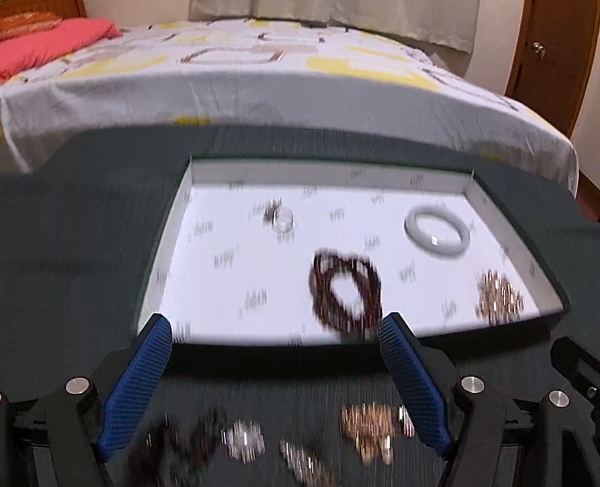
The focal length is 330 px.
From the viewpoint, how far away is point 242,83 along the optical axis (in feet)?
1.650

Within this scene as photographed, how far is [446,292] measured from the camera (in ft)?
0.817

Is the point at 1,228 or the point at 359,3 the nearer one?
the point at 1,228

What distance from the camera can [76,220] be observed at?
26.6cm

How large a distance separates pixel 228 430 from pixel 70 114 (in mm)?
652

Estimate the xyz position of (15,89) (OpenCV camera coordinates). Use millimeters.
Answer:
(-676, -369, 497)

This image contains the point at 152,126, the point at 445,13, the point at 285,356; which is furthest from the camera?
the point at 445,13

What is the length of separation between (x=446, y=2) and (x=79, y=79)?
6.118 ft

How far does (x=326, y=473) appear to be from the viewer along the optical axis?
144 mm

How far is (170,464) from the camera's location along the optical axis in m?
0.136

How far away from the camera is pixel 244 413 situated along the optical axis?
167 millimetres

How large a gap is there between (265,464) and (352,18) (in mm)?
1925

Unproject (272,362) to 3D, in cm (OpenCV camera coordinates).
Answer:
(-1.5, 6.9, 18.1)

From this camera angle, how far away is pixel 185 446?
14.5 cm

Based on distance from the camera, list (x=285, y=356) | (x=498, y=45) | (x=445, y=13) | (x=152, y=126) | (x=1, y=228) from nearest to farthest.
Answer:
(x=285, y=356) → (x=1, y=228) → (x=152, y=126) → (x=445, y=13) → (x=498, y=45)

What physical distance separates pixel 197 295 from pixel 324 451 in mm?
136

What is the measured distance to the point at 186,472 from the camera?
135 mm

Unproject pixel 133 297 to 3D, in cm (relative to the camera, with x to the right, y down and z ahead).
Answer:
(-12.0, 4.0, 21.5)

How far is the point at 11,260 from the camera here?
21.7cm

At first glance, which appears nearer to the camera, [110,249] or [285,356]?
[285,356]

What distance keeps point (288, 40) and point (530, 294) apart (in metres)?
0.958

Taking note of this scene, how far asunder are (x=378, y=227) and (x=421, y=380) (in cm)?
23.4

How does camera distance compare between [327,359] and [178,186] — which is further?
[178,186]
